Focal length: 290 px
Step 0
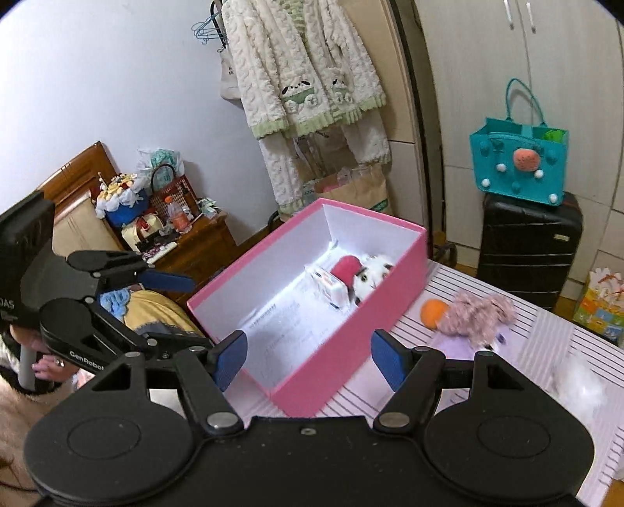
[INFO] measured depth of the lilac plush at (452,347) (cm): 31.8
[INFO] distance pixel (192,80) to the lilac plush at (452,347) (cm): 152.0
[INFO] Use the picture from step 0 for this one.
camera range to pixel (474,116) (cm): 76.2
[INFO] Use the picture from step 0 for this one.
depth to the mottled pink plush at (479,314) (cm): 28.1
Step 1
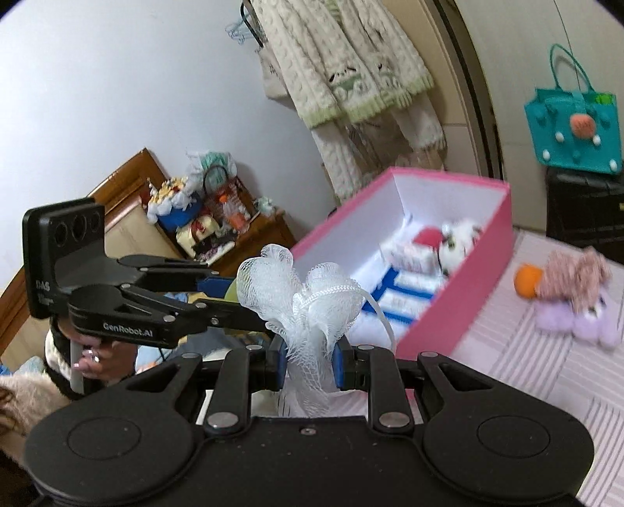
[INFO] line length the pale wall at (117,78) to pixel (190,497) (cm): 154.6
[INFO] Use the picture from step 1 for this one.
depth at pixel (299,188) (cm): 158.3
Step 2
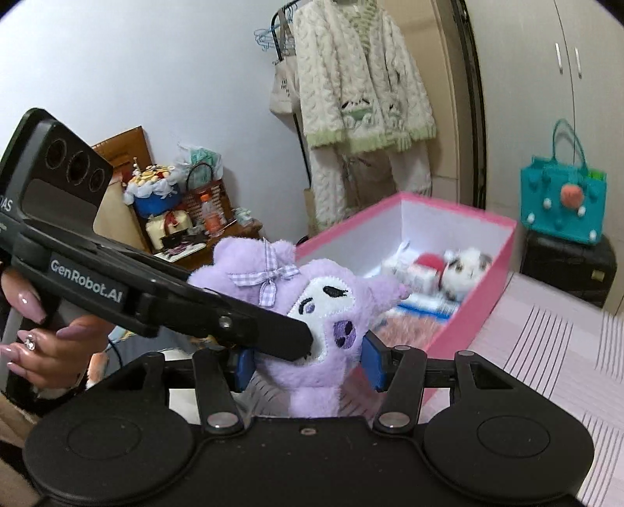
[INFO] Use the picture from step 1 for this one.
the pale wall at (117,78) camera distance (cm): 91.0
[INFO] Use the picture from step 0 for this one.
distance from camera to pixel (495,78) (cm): 61.8
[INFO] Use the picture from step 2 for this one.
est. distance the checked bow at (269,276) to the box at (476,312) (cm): 23.1
